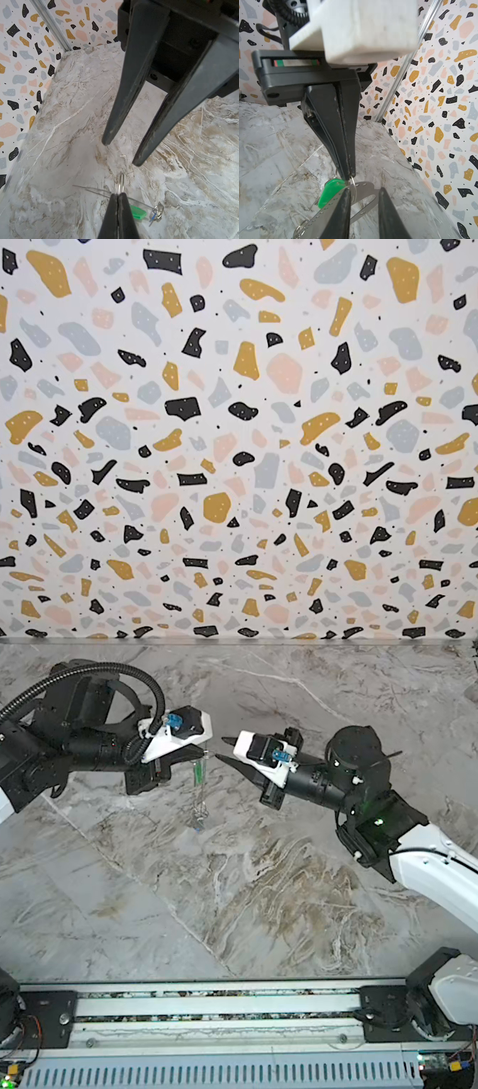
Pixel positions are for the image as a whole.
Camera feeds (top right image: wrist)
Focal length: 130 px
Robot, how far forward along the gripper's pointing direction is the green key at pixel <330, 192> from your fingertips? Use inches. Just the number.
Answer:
1.0
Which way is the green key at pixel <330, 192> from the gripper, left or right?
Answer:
left
